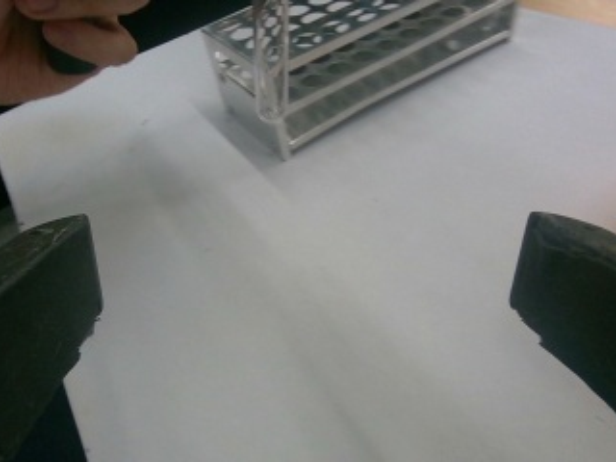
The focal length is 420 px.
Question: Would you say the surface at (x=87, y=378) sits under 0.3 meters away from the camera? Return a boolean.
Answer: True

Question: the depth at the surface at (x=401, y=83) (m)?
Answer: 0.339

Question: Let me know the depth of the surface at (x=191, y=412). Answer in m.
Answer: 0.195

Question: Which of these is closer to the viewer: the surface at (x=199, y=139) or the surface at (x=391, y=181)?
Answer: surface at (x=391, y=181)

